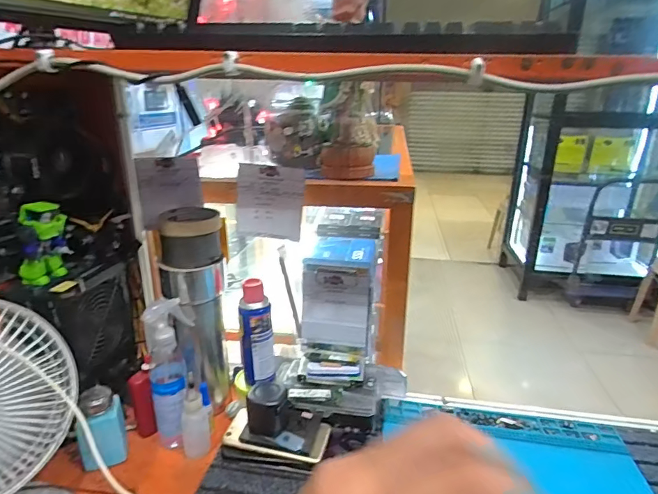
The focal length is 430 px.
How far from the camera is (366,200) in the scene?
66.0 centimetres

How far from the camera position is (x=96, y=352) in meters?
0.612

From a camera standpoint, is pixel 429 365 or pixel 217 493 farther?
pixel 429 365

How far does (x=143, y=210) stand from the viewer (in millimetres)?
659

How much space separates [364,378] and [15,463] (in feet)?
1.397

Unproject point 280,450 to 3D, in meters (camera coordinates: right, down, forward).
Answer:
(-0.065, 0.274, 0.575)

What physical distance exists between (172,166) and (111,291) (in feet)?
0.679

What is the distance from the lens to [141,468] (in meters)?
0.593

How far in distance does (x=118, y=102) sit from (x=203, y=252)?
0.819ft

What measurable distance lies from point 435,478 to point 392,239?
1.764 feet

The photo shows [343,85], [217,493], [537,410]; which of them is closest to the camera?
[217,493]

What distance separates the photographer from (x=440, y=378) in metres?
2.082

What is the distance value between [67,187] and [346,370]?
0.466m

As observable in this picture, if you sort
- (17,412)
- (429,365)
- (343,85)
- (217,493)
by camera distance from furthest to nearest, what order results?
(429,365), (343,85), (217,493), (17,412)

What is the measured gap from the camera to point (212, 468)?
0.580 metres

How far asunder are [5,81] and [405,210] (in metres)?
0.491

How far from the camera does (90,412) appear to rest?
562mm

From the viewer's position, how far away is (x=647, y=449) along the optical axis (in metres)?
0.620

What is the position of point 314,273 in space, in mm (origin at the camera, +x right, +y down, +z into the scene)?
(-23, 41, 655)

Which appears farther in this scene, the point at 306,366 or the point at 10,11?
the point at 306,366

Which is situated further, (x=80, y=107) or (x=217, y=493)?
(x=80, y=107)

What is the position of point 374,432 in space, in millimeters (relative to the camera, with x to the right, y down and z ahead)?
(67, 273, 627)

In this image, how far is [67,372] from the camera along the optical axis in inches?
18.50
